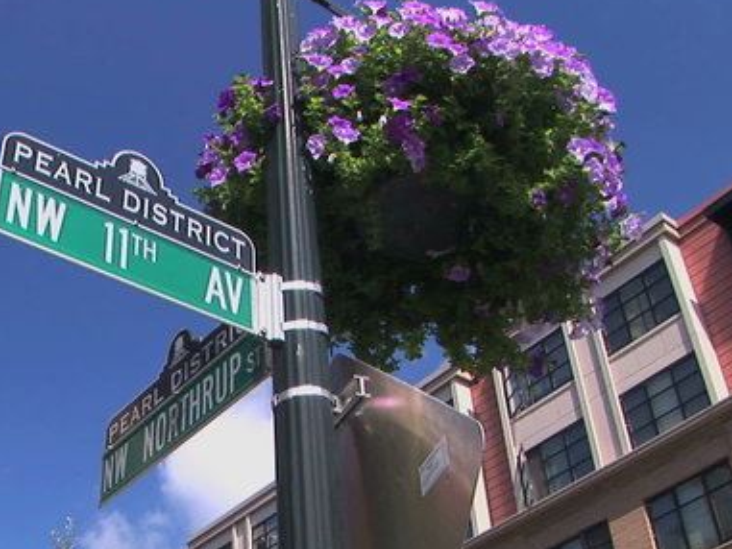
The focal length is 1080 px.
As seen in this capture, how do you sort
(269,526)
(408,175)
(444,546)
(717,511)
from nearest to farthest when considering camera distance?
(444,546) → (408,175) → (717,511) → (269,526)

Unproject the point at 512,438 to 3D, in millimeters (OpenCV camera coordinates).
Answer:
(4250, 4809, 32190)

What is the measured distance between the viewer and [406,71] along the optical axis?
16.6 feet

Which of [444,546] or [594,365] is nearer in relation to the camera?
[444,546]

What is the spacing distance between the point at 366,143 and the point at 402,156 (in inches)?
7.0

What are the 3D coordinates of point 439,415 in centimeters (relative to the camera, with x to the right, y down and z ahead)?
(27, 52, 404)

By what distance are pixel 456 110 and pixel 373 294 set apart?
1008 millimetres

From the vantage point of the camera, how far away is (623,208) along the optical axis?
221 inches

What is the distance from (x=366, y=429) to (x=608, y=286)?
28.1m

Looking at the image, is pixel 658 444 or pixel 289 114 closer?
pixel 289 114

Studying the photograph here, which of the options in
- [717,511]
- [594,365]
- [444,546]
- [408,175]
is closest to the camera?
[444,546]

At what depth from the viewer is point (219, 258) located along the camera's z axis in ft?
14.7

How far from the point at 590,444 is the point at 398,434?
26480mm

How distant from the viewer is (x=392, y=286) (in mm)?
5401

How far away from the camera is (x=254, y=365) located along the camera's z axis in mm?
4351

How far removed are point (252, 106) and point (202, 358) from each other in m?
1.27

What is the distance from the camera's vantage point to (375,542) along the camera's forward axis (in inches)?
149

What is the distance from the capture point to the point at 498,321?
18.0 feet

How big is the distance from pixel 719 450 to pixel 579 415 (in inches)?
190

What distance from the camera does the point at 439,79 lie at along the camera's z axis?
511 cm

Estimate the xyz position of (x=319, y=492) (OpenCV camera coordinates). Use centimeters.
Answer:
(-16, 76, 378)

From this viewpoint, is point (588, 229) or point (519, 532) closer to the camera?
point (588, 229)

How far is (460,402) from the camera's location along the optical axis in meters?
34.0
